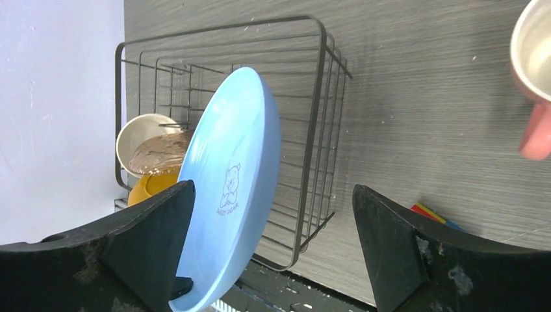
> If the gripper moved sideways into the pink handle, which side of the gripper, left or right, would trail behind the contact, as the camera sees it?
Left
> To hide the pink handle, which half of the photo should you cover, the right or left?
Right
